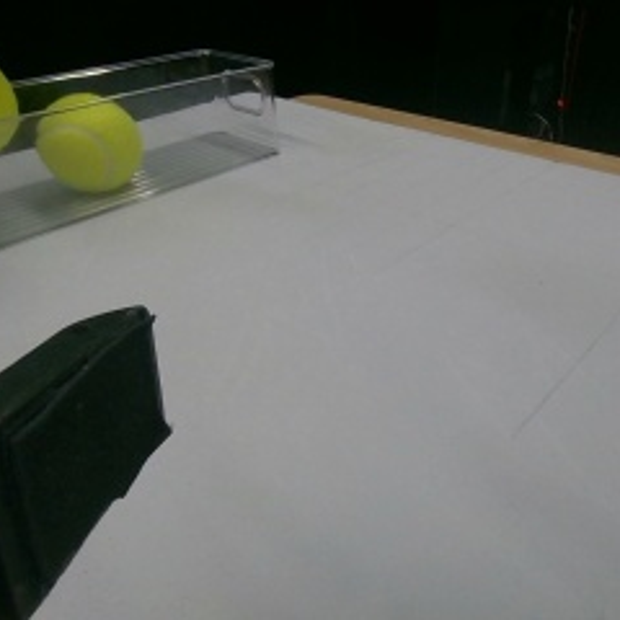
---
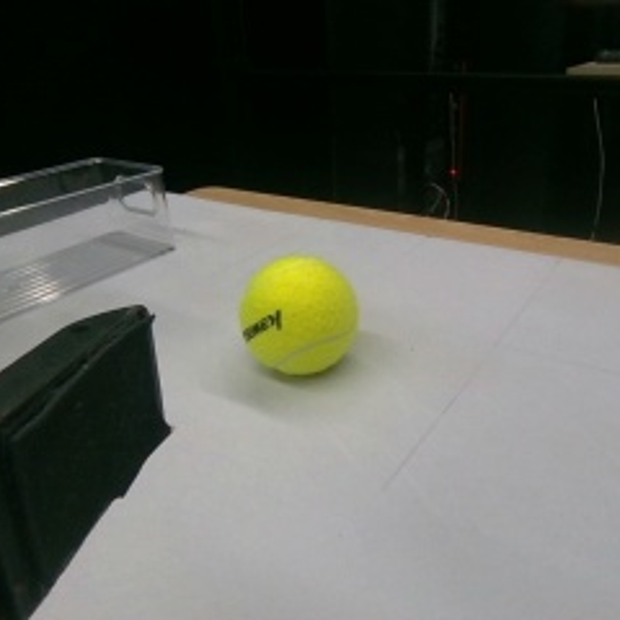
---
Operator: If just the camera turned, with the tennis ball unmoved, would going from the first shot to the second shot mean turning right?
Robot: No
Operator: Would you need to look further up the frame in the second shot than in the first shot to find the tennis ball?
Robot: No
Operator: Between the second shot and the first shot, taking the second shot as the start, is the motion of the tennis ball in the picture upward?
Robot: Yes
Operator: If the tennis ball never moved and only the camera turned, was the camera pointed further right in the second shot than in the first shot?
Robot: No
